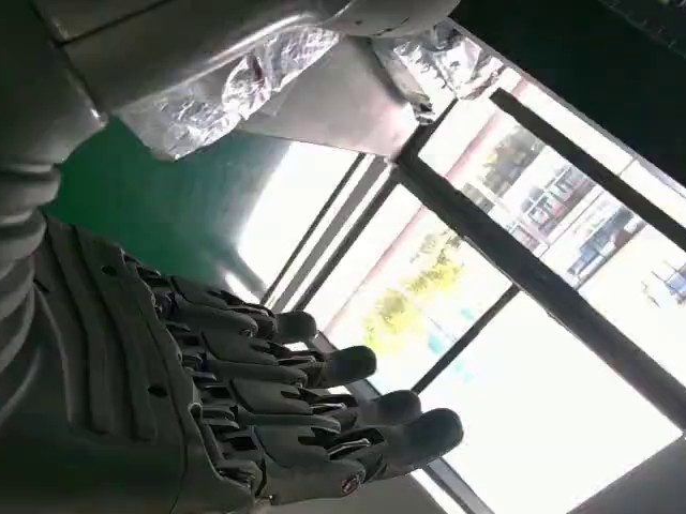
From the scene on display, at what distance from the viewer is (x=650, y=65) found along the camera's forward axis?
253 mm

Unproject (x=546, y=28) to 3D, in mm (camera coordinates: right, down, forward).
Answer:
(124, -139, 277)

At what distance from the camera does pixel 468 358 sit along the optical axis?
3031mm

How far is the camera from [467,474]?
10.066ft

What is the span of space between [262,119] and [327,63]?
0.085 m

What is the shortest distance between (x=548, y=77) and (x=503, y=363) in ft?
9.530

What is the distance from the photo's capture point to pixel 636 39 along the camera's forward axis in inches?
10.06

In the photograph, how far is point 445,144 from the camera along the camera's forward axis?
3.068 meters

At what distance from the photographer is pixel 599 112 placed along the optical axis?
0.879ft

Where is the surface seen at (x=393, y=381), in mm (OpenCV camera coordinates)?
(363, 887, 3278)

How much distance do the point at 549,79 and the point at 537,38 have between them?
0.087ft

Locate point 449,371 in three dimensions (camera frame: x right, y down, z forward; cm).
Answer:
(71.9, 76.9, 309.4)

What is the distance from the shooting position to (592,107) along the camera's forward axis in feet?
0.884

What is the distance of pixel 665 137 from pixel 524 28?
0.347ft

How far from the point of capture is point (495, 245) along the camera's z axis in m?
2.863

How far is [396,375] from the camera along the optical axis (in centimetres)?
327.1

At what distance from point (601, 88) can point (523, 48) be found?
2.15 inches
